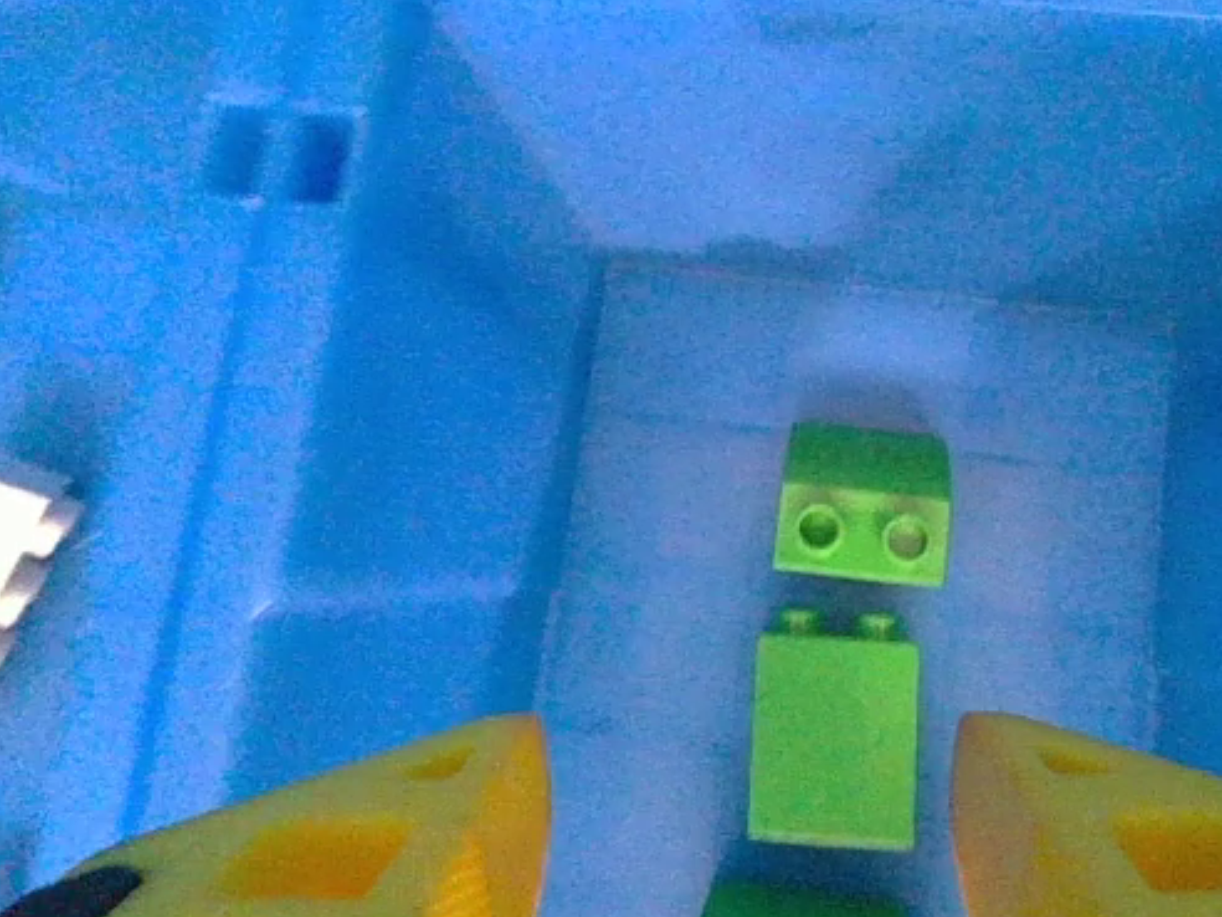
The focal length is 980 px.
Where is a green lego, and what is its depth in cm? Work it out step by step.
Location: (865, 498)
Edge pixels: (781, 494), (948, 513)
Apparent span = sqrt((948 - 781)^2 + (513 - 494)^2) = 168 px
Actual span ≈ 3.1 cm
Distance from the camera = focal length * actual span / apparent span = 980 * 3.1 / 168 = 18.1 cm
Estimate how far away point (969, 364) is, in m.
0.211
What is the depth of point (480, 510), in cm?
16.7
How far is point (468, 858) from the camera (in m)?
0.068
